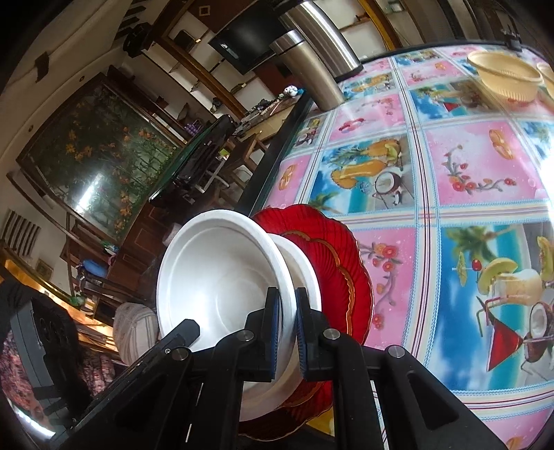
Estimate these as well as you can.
Of the two, the surface at (326, 197) and the surface at (280, 194), the one nearest the camera is the surface at (326, 197).
The surface at (301, 169) is at a depth of 0.308 m.
The surface at (215, 171) sits 1.937 m from the camera.
Ranking the surface at (413, 304) and the surface at (431, 162) by depth, the farther comes out as the surface at (431, 162).
